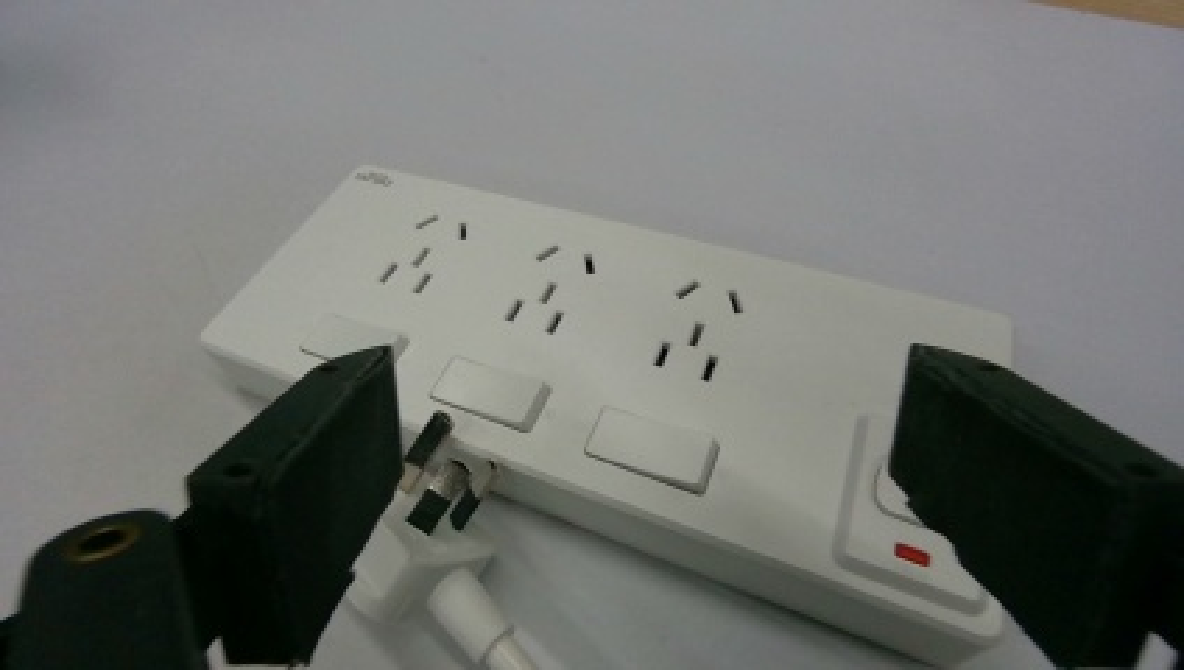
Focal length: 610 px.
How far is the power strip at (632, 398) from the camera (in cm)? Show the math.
Actual size ≈ 8.8 cm
Opposite edges: (585, 527), (691, 241)
Size in the image = √((691 - 585)² + (527 - 241)²) = 305 px
Depth = focal length · actual size / size in the image = 610 · 8.8 / 305 = 17.6 cm
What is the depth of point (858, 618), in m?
0.131
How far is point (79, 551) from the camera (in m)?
0.060
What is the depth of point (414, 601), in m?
0.126
